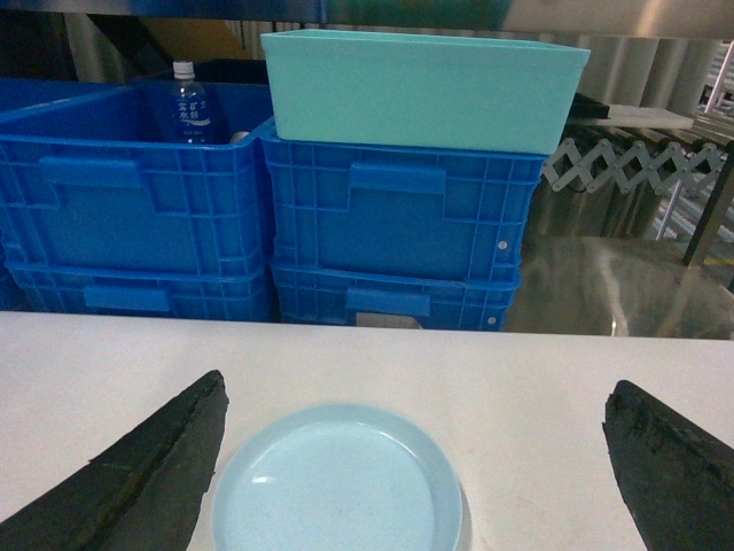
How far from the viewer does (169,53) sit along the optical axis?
4.119 feet

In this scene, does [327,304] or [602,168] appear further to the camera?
[602,168]

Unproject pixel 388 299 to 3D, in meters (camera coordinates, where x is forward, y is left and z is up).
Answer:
(0.575, -0.020, -0.017)

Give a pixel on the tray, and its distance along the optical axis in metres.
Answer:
(340, 488), 0.368 metres

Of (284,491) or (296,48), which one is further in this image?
(296,48)

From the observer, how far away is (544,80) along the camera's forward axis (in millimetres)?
447

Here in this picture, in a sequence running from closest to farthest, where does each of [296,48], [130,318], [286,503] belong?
1. [286,503]
2. [296,48]
3. [130,318]

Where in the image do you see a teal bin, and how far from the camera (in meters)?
[418,91], 0.457 meters

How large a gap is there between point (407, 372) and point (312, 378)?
4.02 inches

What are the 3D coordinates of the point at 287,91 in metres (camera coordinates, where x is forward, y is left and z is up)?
(0.465, 0.086, 0.197)

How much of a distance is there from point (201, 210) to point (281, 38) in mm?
197

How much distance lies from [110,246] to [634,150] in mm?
1433

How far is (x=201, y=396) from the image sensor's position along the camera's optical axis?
0.287 ft

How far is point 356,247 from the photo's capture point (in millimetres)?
559

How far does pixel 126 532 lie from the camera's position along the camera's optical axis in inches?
2.66

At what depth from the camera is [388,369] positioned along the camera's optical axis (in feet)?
1.649

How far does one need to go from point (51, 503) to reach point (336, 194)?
0.480 m

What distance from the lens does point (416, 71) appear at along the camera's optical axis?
1.471 ft

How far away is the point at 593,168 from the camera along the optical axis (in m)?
1.436
